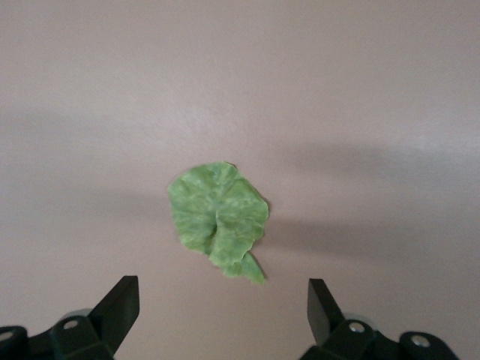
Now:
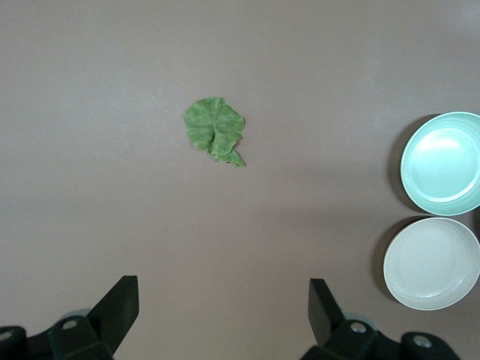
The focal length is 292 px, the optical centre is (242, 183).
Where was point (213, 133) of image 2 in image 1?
[214, 226]
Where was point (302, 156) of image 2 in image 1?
[367, 274]
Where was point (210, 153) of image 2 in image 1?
[208, 256]
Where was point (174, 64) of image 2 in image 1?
[155, 104]
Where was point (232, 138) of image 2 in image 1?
[246, 238]
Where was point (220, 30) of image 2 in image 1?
[238, 47]
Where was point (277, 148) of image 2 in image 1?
[323, 256]
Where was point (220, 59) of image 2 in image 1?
[236, 99]
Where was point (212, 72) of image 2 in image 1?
[220, 120]
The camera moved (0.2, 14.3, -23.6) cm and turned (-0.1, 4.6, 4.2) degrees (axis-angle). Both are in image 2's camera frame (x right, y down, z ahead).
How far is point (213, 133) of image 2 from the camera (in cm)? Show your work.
Match in image 1: (214, 226)
Lens distortion: small
Corrected for the turn = (214, 226) rotated by (0.1, -4.6, -4.2) degrees = (193, 229)
Parallax in y = 229 - 133 = 96 px
Pixels from centre = 229 - 183 = 46 px
Depth = (focal length * move down - pixels from centre * move ahead) / parallax = (292 * 14.3 - 46 * (-23.6)) / 96 = (4175.6 - (-1085.6)) / 96 = 5261.2 / 96 = 54.8 cm
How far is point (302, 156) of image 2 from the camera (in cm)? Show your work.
Match in image 1: (367, 274)
Lens distortion: small
Corrected for the turn = (367, 274) rotated by (0.1, -4.6, -4.2) degrees = (346, 262)
Parallax in y = 262 - 156 = 106 px
Pixels from centre = 262 - 183 = 79 px
Depth = (focal length * move down - pixels from centre * move ahead) / parallax = (292 * 14.3 - 79 * (-23.6)) / 106 = (4175.6 - (-1864.4)) / 106 = 6040 / 106 = 57.0 cm
